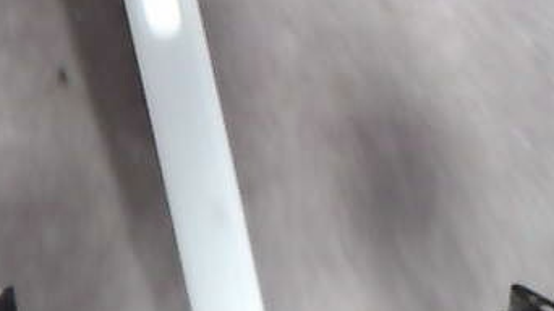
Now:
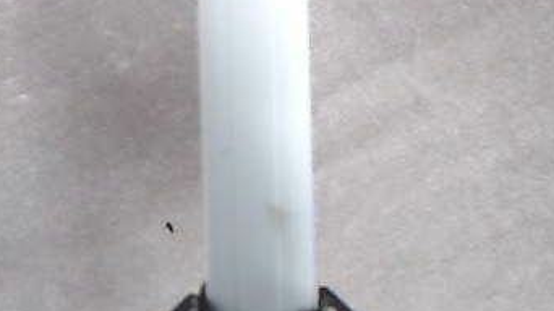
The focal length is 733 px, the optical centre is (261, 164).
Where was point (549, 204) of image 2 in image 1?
out of view
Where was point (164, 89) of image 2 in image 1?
out of view
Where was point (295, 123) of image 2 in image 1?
moved
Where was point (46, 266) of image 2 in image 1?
out of view
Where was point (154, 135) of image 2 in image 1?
out of view
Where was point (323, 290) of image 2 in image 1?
on the gripper
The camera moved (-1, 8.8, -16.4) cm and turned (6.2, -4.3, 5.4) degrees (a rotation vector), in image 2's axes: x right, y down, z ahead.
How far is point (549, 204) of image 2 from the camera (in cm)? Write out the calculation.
In image 1: out of view, so can't triangulate
Depth: about 35.0 cm
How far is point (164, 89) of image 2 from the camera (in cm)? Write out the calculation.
In image 1: out of view, so can't triangulate
Depth: about 35.8 cm
